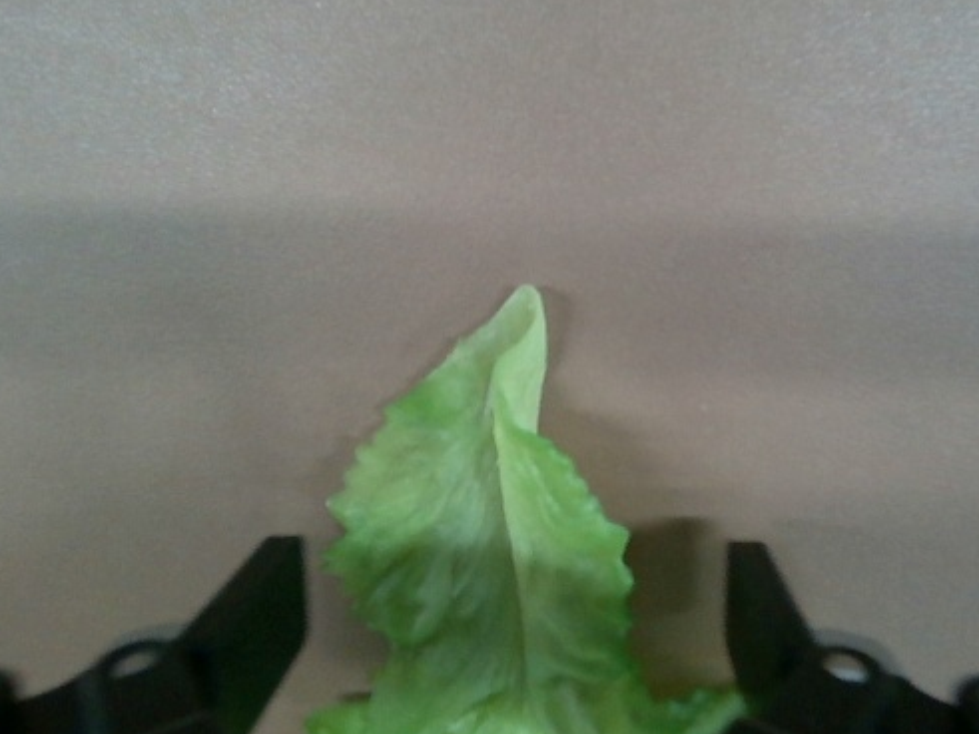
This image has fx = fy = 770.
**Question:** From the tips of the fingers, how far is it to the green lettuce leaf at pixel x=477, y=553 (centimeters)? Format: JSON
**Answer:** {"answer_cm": 1.6}

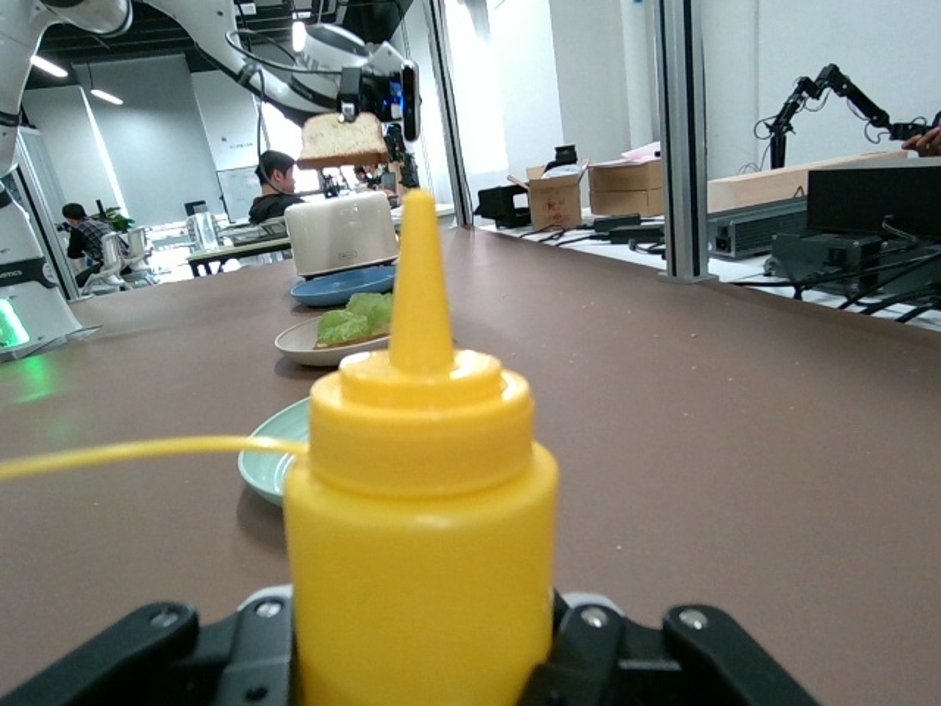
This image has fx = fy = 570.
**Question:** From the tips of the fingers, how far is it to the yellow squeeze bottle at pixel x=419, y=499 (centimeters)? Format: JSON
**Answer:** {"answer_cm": 8.4}

